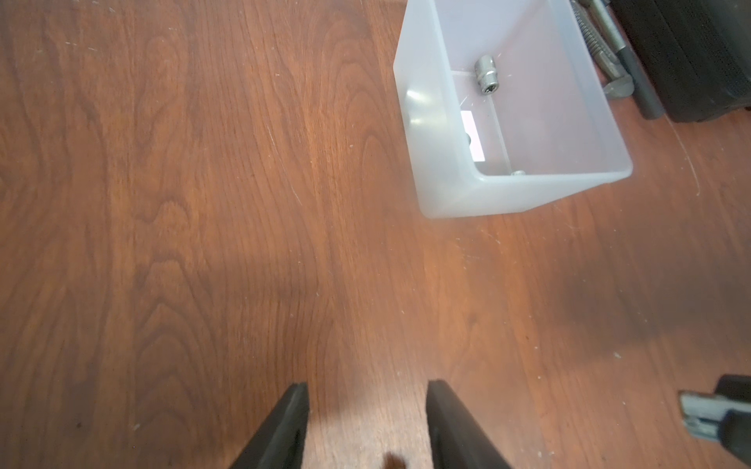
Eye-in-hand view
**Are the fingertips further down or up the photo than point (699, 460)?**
up

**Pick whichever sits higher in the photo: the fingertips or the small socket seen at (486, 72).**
the small socket seen at (486, 72)

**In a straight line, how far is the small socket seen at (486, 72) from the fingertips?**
0.250 m

